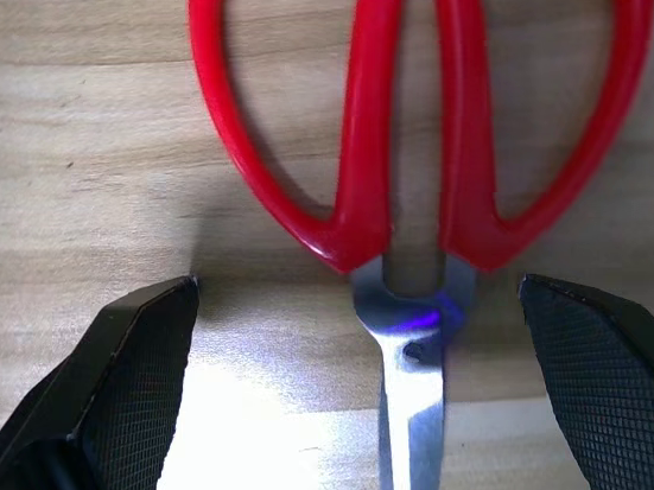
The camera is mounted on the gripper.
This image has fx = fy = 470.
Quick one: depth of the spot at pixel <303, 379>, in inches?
The depth is 4.1 inches.
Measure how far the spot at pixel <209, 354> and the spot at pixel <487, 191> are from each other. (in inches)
They're about 2.7 inches apart.
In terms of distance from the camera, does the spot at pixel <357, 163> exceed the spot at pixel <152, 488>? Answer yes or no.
Yes
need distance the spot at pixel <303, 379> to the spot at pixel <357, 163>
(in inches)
About 1.9 inches, straight-line.
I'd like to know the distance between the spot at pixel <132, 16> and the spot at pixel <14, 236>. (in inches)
approx 2.1 inches
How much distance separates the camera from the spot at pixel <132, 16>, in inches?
Somewhere near 3.8 inches.
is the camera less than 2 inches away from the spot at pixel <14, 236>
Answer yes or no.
No
